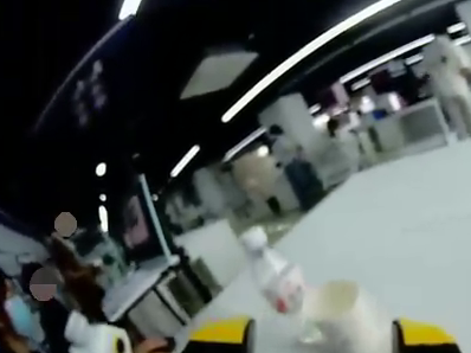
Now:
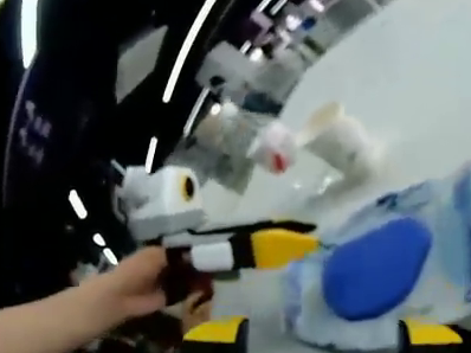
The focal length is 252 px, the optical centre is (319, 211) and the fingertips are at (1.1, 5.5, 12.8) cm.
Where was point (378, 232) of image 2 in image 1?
out of view
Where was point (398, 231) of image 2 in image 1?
out of view
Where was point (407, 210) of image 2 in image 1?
out of view
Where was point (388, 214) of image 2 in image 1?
out of view
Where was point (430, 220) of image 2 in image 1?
out of view
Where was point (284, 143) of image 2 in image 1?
[293, 294]
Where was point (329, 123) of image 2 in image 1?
[339, 316]
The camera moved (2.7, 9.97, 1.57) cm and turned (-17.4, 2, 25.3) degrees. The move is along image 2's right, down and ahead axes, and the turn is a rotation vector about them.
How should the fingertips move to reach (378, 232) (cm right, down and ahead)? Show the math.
Match in image 1: out of view, so can't triangulate
Estimated depth: about 19.6 cm
Right of the camera = (x - centre x) * depth / focal length = (378 - 319) * 19.6 / 252 = 4.6 cm
Down from the camera = (y - centre y) * depth / focal length = (232 - 211) * 19.6 / 252 = 1.6 cm
From the fingertips = (right, down, depth) - fingertips = (4.6, 1.6, 19.6) - (1.1, 5.5, 12.8) = (3.5, -3.9, 6.8) cm
Between the fingers? no
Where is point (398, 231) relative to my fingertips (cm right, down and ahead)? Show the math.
Match in image 1: out of view, so can't triangulate
Estimated depth: about 17.8 cm
Right of the camera: about 5.8 cm
Down from the camera: about 1.5 cm
From the fingertips = (right, down, depth) - fingertips = (5.8, 1.5, 17.8) - (1.1, 5.5, 12.8) = (4.7, -4.0, 5.0) cm
Between the fingers? no
